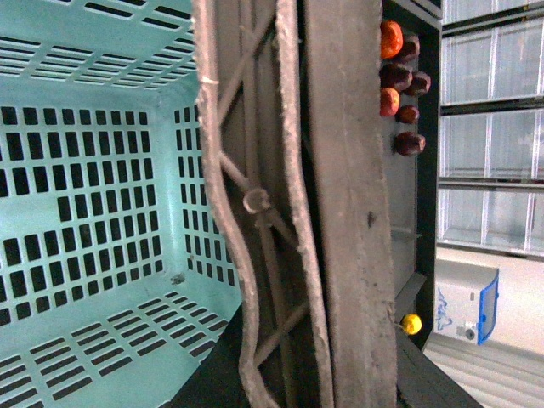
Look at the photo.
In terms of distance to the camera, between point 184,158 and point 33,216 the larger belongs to point 184,158.
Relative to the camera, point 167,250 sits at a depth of 26 centimetres.
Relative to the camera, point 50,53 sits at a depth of 20 centimetres.
